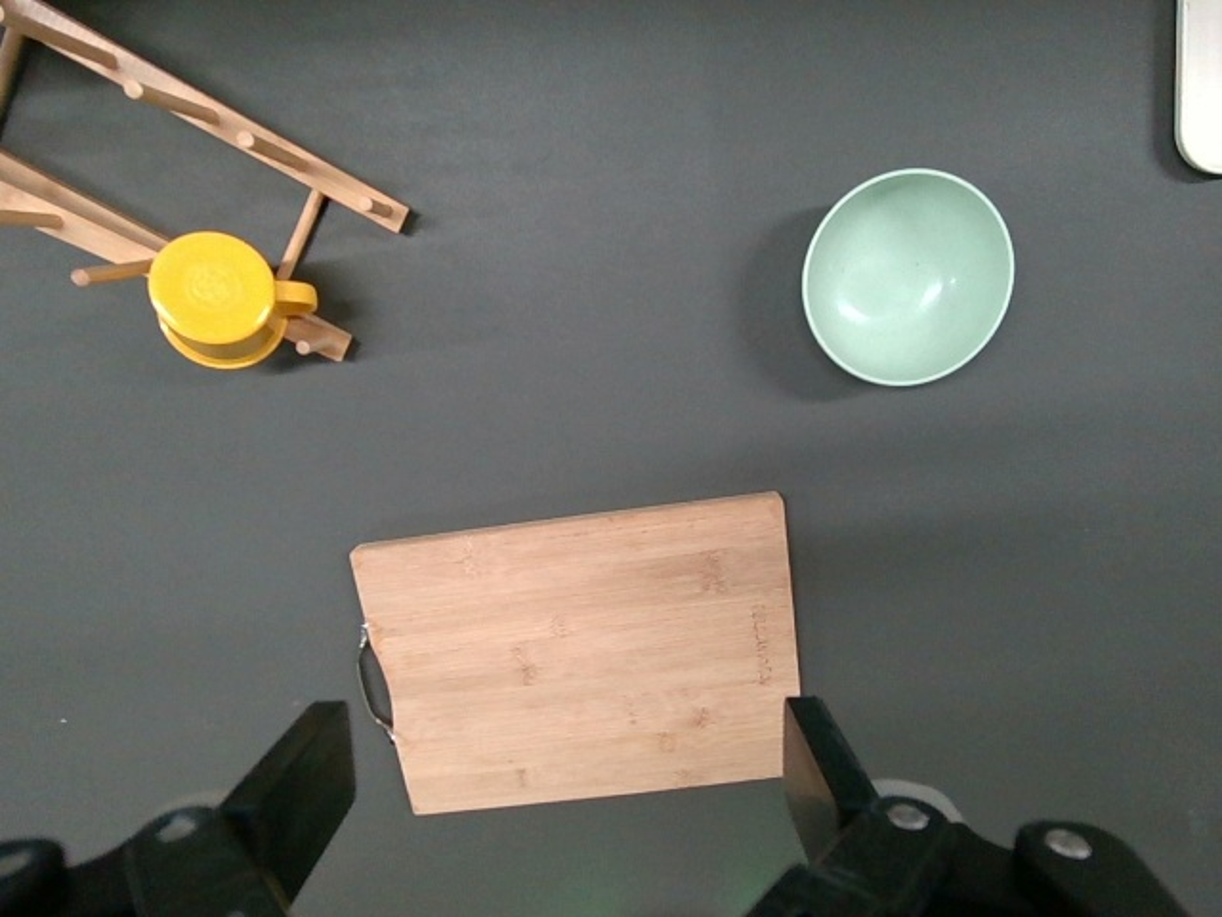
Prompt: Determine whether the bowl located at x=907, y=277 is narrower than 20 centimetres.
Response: Yes

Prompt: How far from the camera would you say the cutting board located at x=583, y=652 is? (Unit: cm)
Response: Its depth is about 58.2 centimetres.

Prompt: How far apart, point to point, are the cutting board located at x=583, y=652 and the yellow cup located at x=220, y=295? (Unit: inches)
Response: Estimated: 14.0 inches.

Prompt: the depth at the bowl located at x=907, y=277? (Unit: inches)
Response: It's about 20.3 inches away.

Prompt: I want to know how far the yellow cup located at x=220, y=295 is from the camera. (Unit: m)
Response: Estimated at 0.434 metres.

